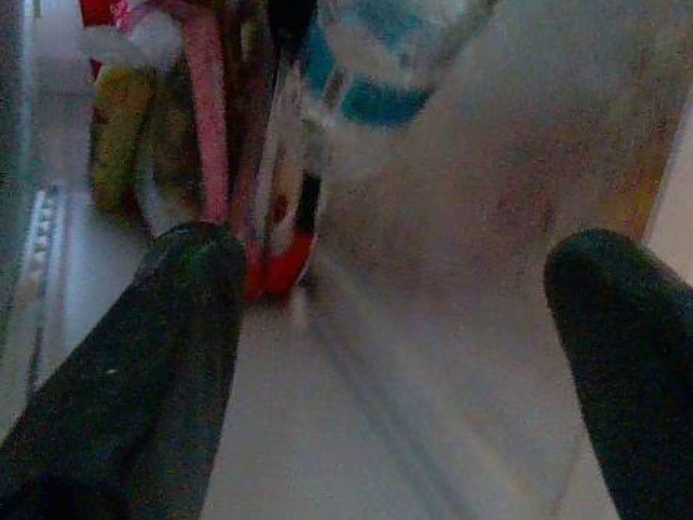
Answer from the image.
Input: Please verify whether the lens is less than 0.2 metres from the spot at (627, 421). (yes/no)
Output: Yes.
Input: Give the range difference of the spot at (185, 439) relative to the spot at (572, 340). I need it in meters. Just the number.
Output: -0.025
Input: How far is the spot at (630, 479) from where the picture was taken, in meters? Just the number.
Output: 0.080
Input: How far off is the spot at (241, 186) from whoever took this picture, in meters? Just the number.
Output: 0.340
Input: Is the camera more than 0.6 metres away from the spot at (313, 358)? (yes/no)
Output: No.
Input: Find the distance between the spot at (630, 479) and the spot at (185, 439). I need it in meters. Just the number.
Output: 0.057
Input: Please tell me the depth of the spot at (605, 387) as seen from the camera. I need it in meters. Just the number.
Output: 0.086
